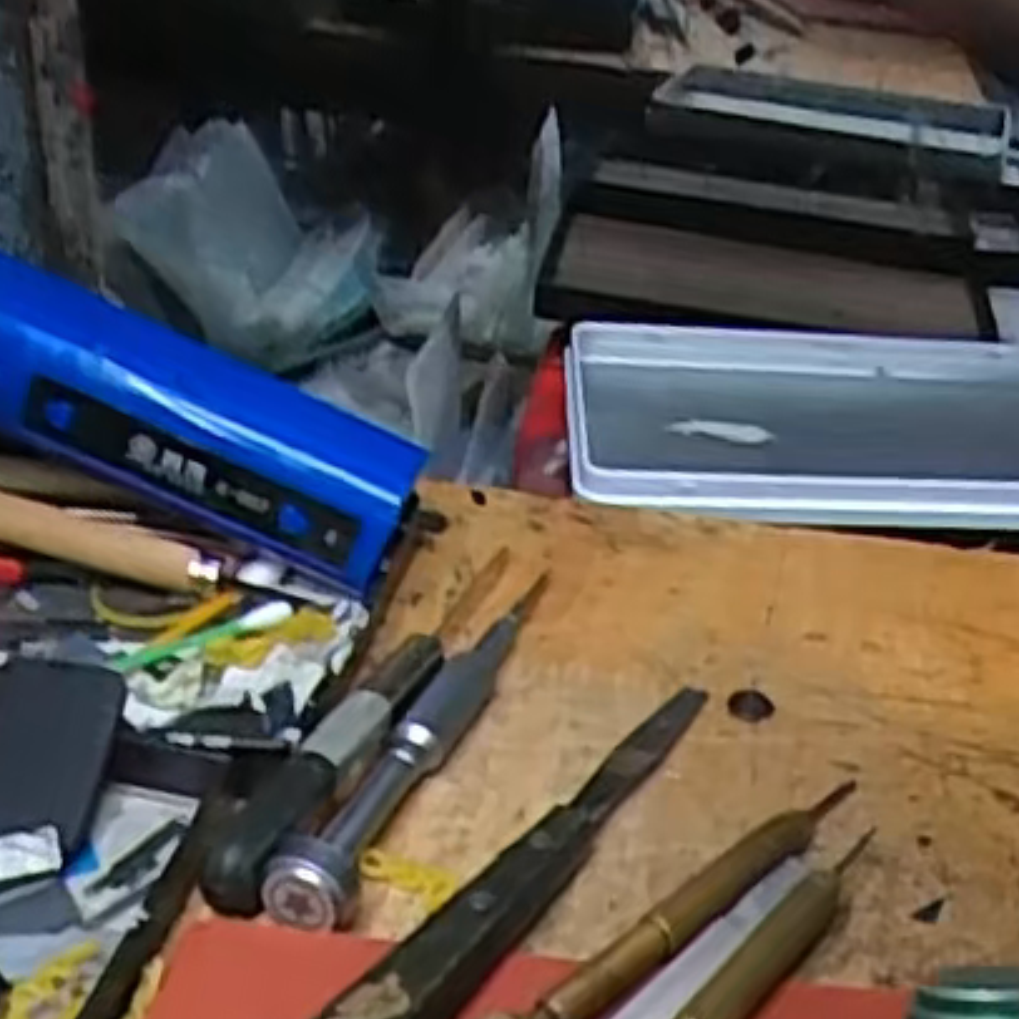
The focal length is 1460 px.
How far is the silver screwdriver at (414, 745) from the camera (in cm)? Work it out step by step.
Edges: (542, 574), (317, 930)
True span parallel to the image plane ~ 9.0 cm
Span in the image = sqrt((542 - 317)**2 + (930 - 574)**2) = 421 px
Distance = focal length * true span / span in the image = 1460 * 9.0 / 421 = 31.2 cm
